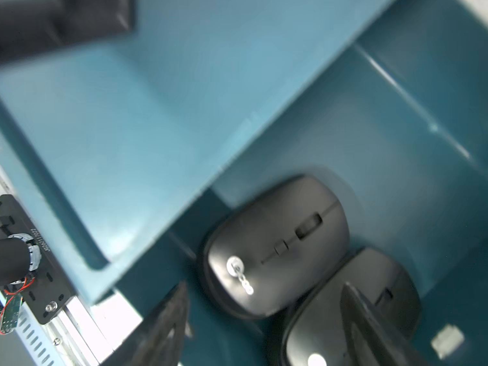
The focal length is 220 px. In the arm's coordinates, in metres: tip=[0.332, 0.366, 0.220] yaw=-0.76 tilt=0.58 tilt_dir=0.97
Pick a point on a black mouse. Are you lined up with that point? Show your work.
Black mouse: at (270, 252)
Going straight down, the gripper lands at: (278, 265)
Gap right in the image ~ -0.005 m
Gap up in the image ~ 0.007 m
Image right, in the arm's axes = (cos(yaw), sin(yaw)) = (cos(-0.76), sin(-0.76)) = (0.725, -0.689)
Image up, in the arm's axes = (-sin(yaw), cos(yaw)) = (0.689, 0.725)
Move = gap right * image right + gap up * image up = -0.005 * (0.725, -0.689) + 0.007 * (0.689, 0.725) = (0.001, 0.009) m
New position = tip + move = (0.332, 0.366) + (0.001, 0.009) = (0.333, 0.375) m
Distance to move = sqrt(0.001**2 + 0.009**2) = 0.009 m
Lined up (within 0.02 m)? 0.009 < 0.02, so yes
